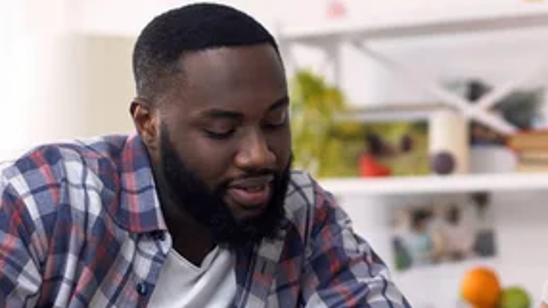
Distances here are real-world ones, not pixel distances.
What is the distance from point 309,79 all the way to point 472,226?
22.9 inches

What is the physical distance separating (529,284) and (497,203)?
0.23m

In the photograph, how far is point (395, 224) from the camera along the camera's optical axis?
383 centimetres

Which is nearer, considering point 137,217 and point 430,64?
point 137,217

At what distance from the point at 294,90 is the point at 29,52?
0.69 metres

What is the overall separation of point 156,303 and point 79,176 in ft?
0.65

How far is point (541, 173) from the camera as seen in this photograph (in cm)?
338

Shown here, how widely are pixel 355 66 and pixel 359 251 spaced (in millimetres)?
2003

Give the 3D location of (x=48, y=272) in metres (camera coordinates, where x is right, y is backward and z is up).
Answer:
(-0.27, -1.74, -0.15)

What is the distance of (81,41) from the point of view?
11.0ft

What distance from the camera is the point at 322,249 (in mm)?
1964

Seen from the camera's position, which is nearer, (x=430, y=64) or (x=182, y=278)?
(x=182, y=278)

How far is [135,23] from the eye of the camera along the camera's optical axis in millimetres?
4336

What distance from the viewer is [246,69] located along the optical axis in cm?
183

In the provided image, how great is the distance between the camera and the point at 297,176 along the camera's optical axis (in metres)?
2.06

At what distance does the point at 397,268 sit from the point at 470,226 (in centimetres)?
24

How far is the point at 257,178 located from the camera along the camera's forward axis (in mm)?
1830

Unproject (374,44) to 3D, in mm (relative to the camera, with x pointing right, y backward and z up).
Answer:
(278, -3908, 302)

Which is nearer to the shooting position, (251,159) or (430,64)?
(251,159)

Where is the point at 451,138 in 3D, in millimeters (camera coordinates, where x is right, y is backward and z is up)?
(446, -3542, 39)

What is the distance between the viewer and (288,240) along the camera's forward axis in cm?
195
